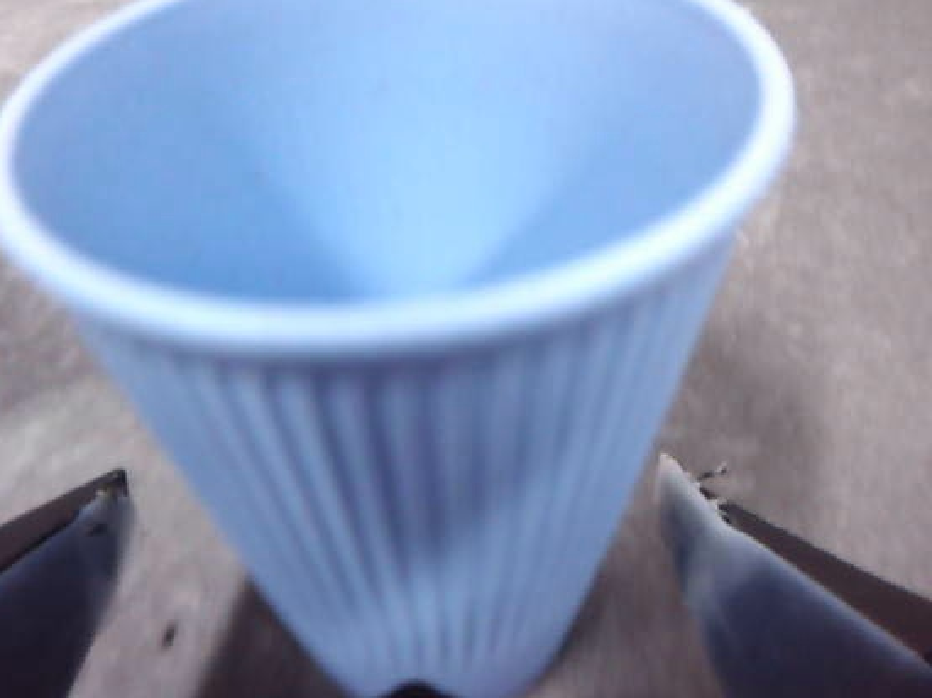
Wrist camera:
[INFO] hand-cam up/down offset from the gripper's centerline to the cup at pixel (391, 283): Up 1.3 inches.
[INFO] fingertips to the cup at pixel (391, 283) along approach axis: 0.9 inches.
